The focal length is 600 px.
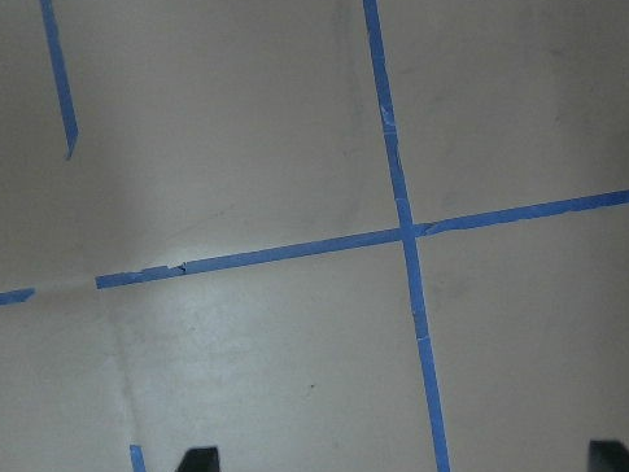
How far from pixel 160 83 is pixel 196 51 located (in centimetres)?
3.7

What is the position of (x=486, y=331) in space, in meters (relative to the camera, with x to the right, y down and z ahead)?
(0.134, 0.074, 0.462)

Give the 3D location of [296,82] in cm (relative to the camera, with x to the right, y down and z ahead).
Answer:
(-1.3, -11.6, 45.9)

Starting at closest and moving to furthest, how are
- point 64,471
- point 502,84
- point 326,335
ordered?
1. point 502,84
2. point 326,335
3. point 64,471

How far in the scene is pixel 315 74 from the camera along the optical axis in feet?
1.50

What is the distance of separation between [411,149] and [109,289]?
0.861 ft

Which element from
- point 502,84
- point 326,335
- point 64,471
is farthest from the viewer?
point 64,471

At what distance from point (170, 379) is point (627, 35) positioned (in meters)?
0.44

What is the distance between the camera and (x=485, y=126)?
1.465 ft

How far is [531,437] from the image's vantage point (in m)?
0.47

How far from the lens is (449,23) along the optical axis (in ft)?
1.45

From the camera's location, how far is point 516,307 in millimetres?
458

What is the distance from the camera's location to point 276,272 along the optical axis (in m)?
0.48

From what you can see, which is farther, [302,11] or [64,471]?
[64,471]

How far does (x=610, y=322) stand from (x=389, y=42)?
272mm

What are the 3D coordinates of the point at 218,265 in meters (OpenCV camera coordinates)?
(-0.075, 0.023, 0.480)

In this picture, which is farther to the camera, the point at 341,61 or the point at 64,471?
the point at 64,471

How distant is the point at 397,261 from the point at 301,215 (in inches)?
3.24

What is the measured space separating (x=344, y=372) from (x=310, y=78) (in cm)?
23.0

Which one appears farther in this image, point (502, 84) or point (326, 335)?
point (326, 335)

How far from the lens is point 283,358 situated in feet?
1.58

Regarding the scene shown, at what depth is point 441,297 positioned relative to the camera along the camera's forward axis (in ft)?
1.52

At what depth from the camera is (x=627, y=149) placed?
436mm
